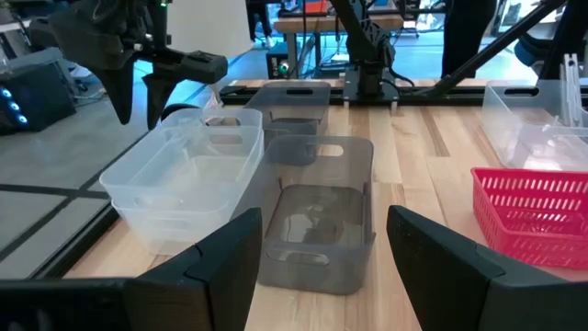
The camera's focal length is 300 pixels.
the basket near (529, 201) sideways correction - 28.5 centimeters right.
the basket near (529, 201) along-axis offset from the jaw tips - 24.2 centimeters.
